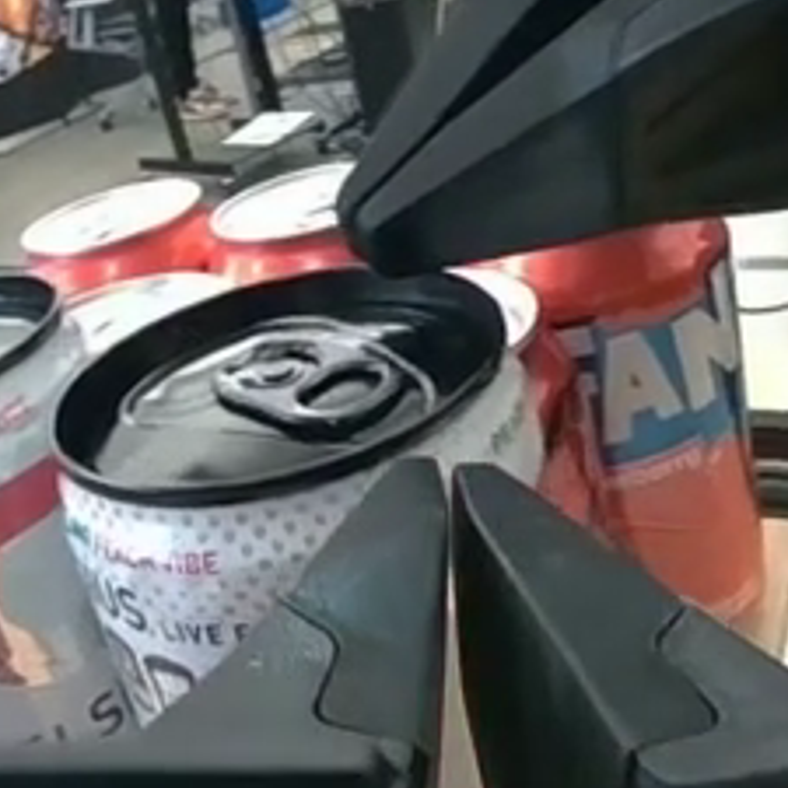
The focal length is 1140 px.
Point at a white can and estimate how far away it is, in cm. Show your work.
Location: (327, 372)
Endpoints: (81, 565), (494, 306)
Apparent size = √((494 − 81)² + (565 − 306)²) = 487 px
Real size ≈ 5.9 cm
Depth = focal length × real size ÷ apparent size = 1140 × 5.9 ÷ 487 = 13.8 cm
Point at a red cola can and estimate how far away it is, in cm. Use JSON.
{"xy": [274, 229], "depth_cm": 29.0}
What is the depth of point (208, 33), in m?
4.86
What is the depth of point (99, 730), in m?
0.17
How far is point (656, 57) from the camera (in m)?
0.14
